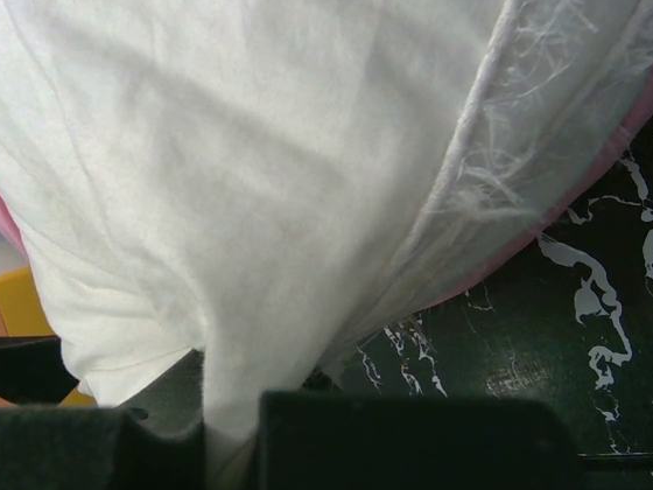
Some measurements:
[request] need distance the spot at pixel column 259, row 228 to the broad white bulge at column 251, row 175
(Unit: mm) Just the number.
[reply] 12
[request] Depth check: which is nearer the camera, the spot at pixel column 65, row 398 or the spot at pixel column 164, row 219?
[reply] spot at pixel column 164, row 219
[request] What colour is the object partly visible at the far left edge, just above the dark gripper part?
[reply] Yellow-orange
[request] Depth to the spot at pixel column 259, row 228, please. (Unit: mm) Just the number.
[reply] 103
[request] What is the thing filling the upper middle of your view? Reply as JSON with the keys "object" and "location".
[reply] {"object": "white fabric item with a seam and frayed threads", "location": "upper middle"}
[request] Is the broad white bulge at column 251, row 175 nearer to the point the photo was taken from than the spot at pixel column 585, row 344? (Y/N)
[reply] Y
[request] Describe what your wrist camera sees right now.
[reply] A large piece of pale, soft cloth fills most of the view, bunched together near the bottom by the dark gripper parts. A seam with loose threads runs down its right side, with a coloured edge beyond it. Behind it on the right is a dark, glossy surface with pale, vein-like markings, and a bit of something brightly coloured shows at the left edge.
